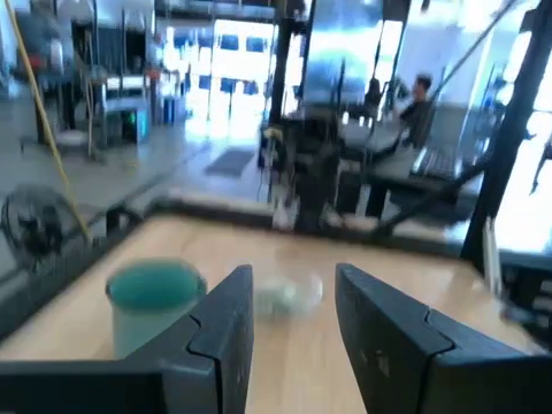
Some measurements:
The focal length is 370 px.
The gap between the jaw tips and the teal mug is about 16.5 inches.
